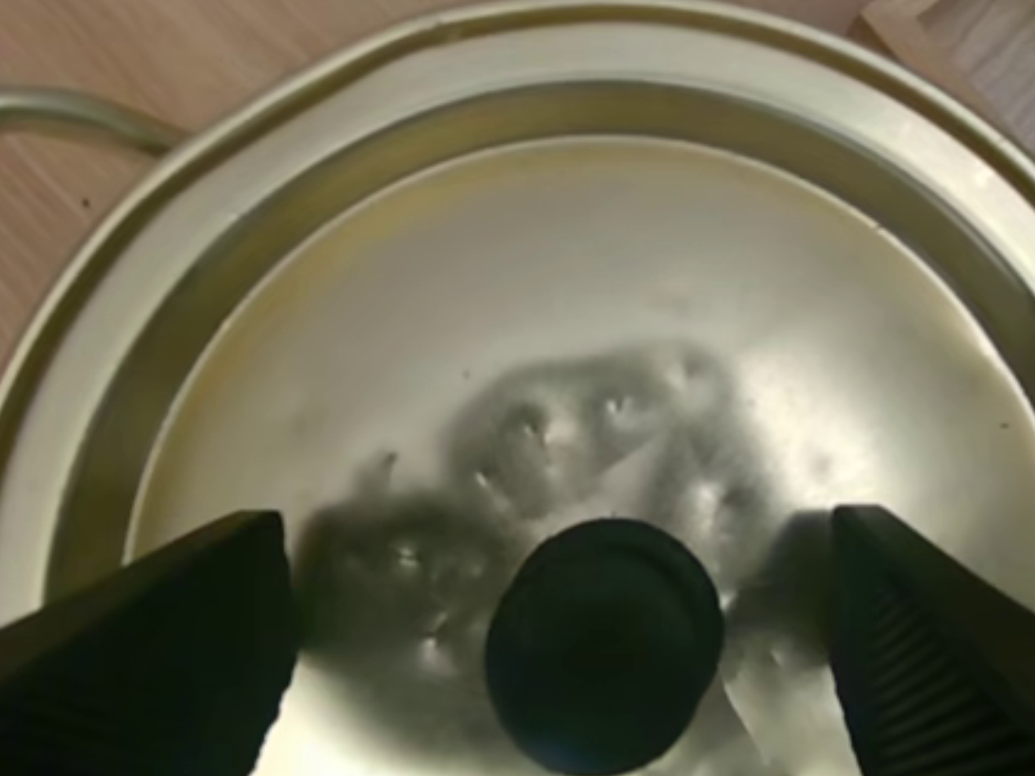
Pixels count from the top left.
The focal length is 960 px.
Edge to edge, how wide is the black knob (cm)?
Answer:
2.5 cm.
